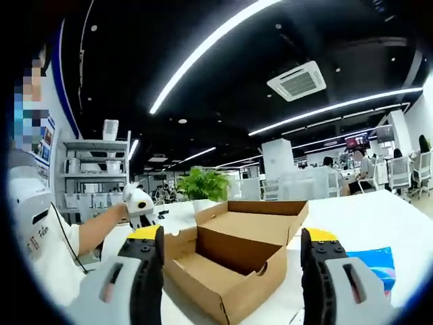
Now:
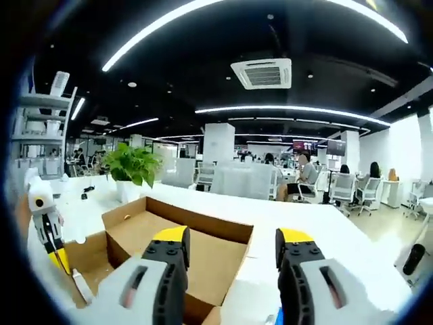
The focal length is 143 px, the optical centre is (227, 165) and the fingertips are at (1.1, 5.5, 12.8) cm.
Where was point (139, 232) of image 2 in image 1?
[226, 223]
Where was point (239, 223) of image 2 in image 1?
[294, 201]
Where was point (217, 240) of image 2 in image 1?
[281, 216]
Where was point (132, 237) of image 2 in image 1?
[221, 225]
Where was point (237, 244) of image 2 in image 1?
[294, 216]
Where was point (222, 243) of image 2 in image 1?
[284, 217]
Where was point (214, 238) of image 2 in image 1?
[279, 216]
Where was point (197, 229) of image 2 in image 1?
[267, 213]
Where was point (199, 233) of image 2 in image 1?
[268, 215]
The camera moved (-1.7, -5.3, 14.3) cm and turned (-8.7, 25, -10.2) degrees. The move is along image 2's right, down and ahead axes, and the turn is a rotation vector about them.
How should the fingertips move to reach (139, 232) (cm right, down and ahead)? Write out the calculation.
In image 1: (226, 223)
Lens distortion: too large to triangulate
Estimated depth ≈ 24.0 cm
Right of the camera ≈ -19.0 cm
Down from the camera ≈ 14.5 cm
From the fingertips = (right, down, depth) - fingertips = (-19.0, 14.5, 24.0) - (1.1, 5.5, 12.8) = (-20.1, 9.0, 11.2) cm
If I closed now, would that point be between the fingertips? no
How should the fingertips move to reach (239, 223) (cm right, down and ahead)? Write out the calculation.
In image 1: (294, 201)
Lens distortion: too large to triangulate
Estimated depth ≈ 25.7 cm
Right of the camera ≈ 2.3 cm
Down from the camera ≈ 11.2 cm
From the fingertips = (right, down, depth) - fingertips = (2.3, 11.2, 25.7) - (1.1, 5.5, 12.8) = (1.2, 5.7, 12.9) cm
If I closed now, would that point be between the fingertips? no
